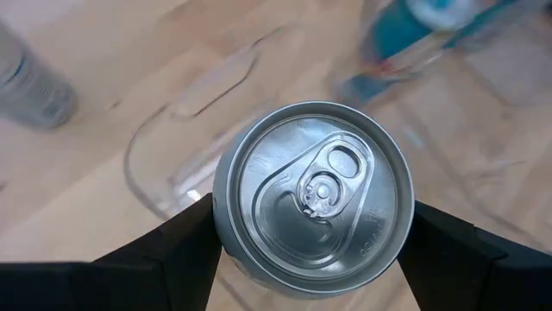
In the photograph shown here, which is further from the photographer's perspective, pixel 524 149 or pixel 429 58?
pixel 524 149

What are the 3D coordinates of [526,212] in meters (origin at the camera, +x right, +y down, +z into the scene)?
(0.320, 0.070, 0.356)

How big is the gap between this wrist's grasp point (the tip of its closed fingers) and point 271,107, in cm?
20.3

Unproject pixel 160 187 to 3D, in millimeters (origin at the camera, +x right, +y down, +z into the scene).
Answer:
(-108, 27, 255)

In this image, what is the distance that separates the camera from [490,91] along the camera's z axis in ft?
1.264

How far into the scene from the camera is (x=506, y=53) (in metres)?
0.410

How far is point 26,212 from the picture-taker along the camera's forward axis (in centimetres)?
22.6

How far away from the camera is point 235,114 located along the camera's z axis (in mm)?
287

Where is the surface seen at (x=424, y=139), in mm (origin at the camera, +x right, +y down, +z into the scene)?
(178, -22, 338)

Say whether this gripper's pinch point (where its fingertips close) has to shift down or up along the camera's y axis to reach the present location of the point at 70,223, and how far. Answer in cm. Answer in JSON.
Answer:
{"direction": "down", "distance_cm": 3.6}

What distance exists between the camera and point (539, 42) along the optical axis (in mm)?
433

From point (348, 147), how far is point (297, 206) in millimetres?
24

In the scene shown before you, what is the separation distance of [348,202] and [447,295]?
0.109 feet

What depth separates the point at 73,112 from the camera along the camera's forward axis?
0.249 metres

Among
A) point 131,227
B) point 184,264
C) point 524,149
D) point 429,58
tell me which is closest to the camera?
point 184,264

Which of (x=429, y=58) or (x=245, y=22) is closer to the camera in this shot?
(x=429, y=58)

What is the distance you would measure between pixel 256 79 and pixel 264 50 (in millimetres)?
38

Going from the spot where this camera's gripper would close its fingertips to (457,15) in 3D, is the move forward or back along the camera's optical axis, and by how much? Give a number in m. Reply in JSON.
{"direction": "forward", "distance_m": 0.087}

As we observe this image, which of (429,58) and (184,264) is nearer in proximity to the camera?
(184,264)

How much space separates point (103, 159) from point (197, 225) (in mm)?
215

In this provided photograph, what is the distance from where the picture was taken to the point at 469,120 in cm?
36.4

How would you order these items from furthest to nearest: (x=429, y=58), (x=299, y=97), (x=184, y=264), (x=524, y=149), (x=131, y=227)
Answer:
(x=524, y=149)
(x=299, y=97)
(x=131, y=227)
(x=429, y=58)
(x=184, y=264)

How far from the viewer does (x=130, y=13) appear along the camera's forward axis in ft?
0.921

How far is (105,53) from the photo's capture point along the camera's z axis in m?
0.267

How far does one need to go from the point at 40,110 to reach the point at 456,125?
44.1 cm

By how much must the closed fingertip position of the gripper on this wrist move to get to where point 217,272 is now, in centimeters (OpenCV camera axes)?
(-6.5, 8.5, 14.3)

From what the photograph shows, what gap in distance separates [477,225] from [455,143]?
0.101 metres
